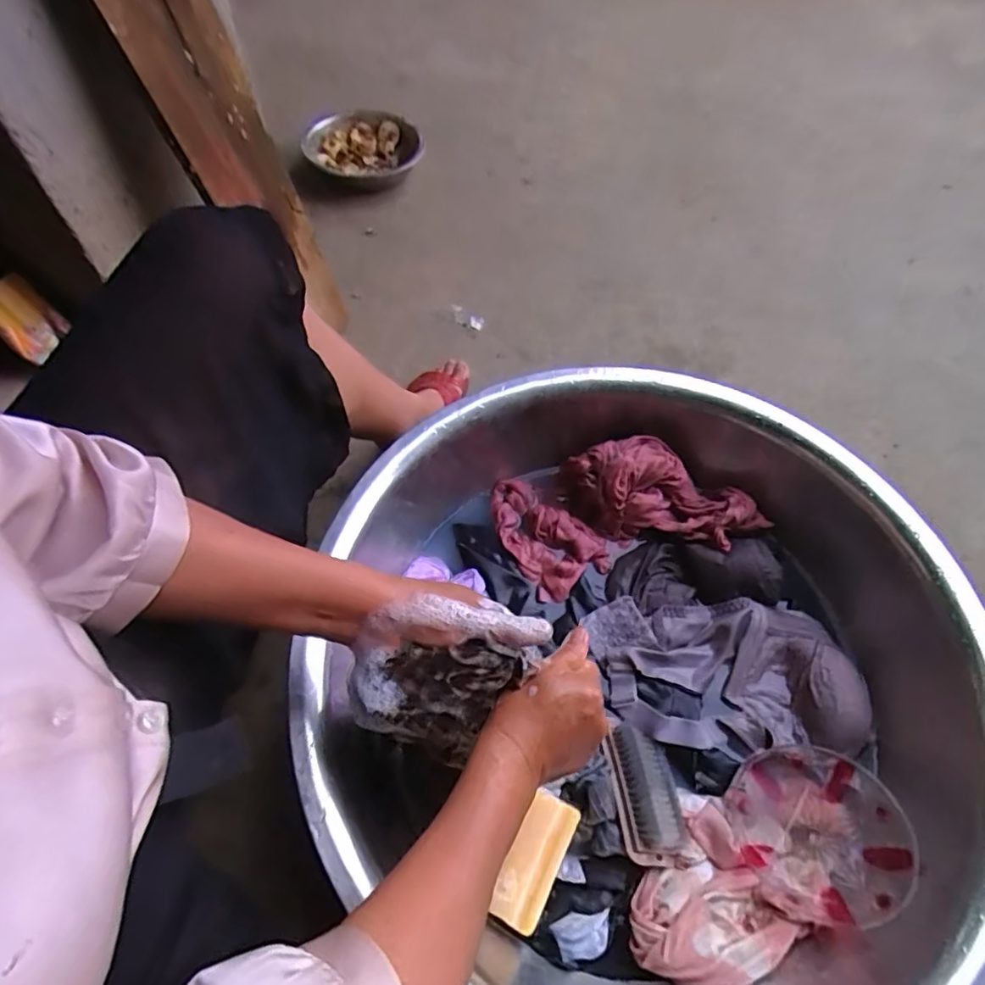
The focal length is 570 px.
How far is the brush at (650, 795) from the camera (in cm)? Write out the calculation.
Edge pixels: (624, 723), (657, 866)
Actual span parallel to the image plane ~ 13.9 cm
Span in the image = sqrt((657 - 624)**2 + (866 - 723)**2) = 147 px
Distance = focal length * actual span / span in the image = 570 * 13.9 / 147 = 53.9 cm
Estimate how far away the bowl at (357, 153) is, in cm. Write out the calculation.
Edge pixels: (300, 147), (424, 147)
Actual span parallel to the image plane ~ 27.7 cm
Span in the image = 424 - 300 = 124 px
Distance = focal length * actual span / span in the image = 570 * 27.7 / 124 = 127.3 cm
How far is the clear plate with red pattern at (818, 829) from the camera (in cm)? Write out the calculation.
Edge pixels: (728, 809), (902, 809)
Actual span parallel to the image plane ~ 16.4 cm
Span in the image = 902 - 728 = 174 px
Distance = focal length * actual span / span in the image = 570 * 16.4 / 174 = 53.7 cm
